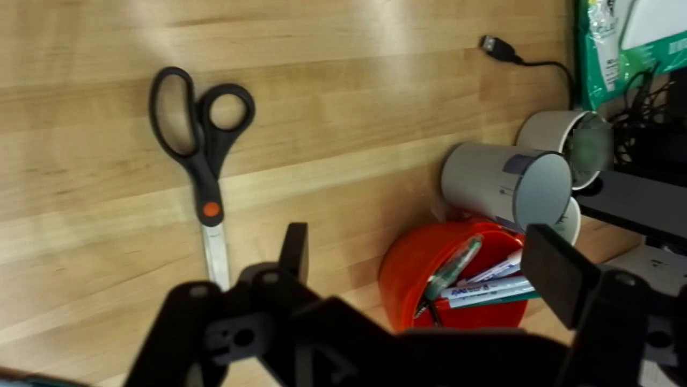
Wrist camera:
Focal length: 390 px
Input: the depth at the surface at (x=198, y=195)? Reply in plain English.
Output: Roughly 28.1 cm.
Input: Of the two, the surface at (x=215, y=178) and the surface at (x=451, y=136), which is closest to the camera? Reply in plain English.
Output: The surface at (x=215, y=178) is the nearer one.
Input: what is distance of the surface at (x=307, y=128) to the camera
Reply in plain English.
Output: The camera is 31.7 cm from the surface at (x=307, y=128).
